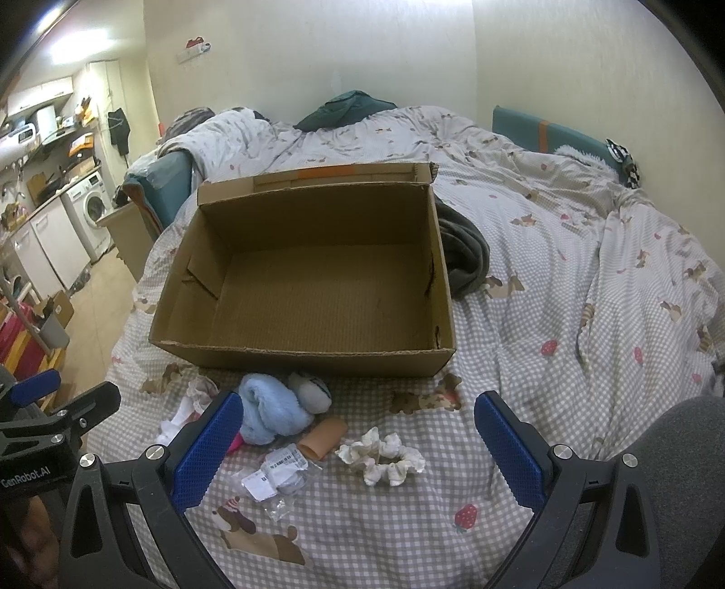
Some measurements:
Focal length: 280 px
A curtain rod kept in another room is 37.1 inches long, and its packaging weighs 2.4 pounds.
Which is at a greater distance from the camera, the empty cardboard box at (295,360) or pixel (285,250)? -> pixel (285,250)
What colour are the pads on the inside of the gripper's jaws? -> The pads are blue.
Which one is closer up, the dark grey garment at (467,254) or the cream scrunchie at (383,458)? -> the cream scrunchie
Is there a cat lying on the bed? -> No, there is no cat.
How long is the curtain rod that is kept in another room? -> 37.1 inches
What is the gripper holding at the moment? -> The gripper is not holding anything; its jaws are open.
